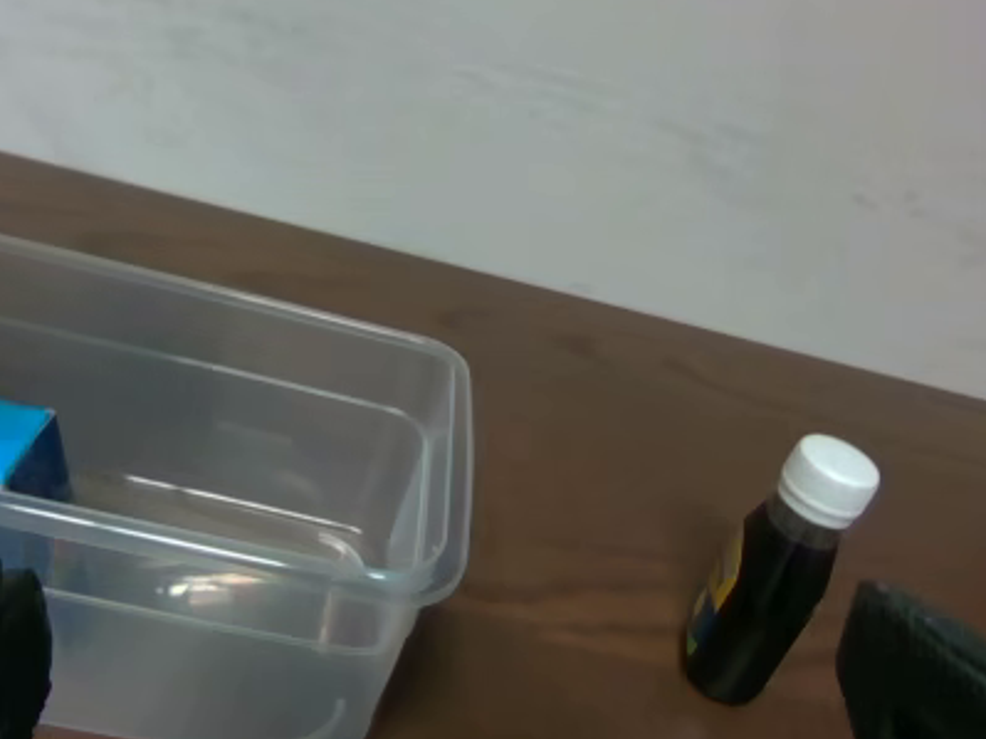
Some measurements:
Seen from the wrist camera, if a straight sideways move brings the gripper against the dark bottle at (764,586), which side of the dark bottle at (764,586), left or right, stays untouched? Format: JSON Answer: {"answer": "right"}
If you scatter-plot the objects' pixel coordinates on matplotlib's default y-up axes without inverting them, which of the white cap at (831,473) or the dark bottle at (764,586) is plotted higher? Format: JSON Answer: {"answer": "the dark bottle"}
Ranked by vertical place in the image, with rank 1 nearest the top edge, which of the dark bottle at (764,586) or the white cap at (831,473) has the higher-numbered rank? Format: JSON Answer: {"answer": "the dark bottle"}
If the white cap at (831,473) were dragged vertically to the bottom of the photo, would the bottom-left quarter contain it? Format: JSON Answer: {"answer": "no"}
